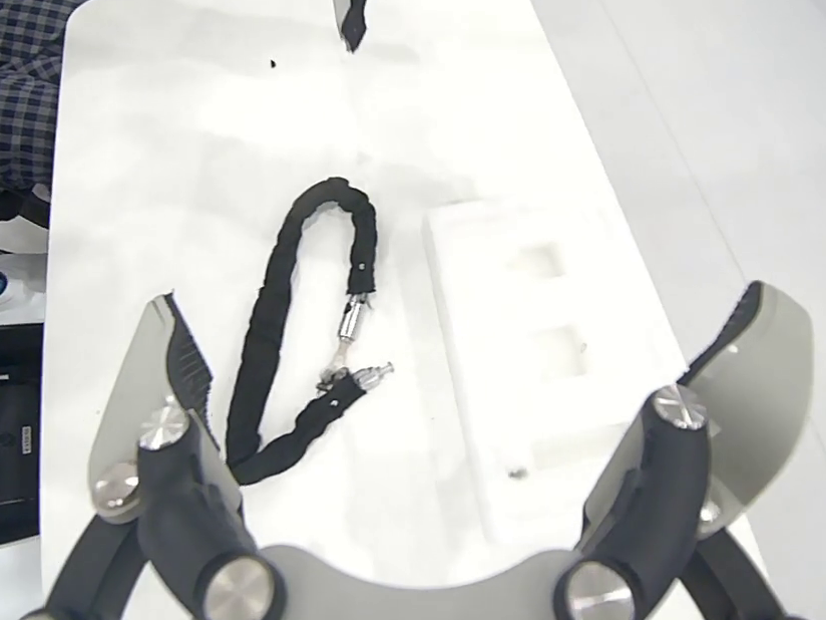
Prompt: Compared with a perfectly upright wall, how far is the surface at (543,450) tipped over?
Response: About 87 degrees.

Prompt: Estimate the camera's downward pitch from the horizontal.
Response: About 73 degrees.

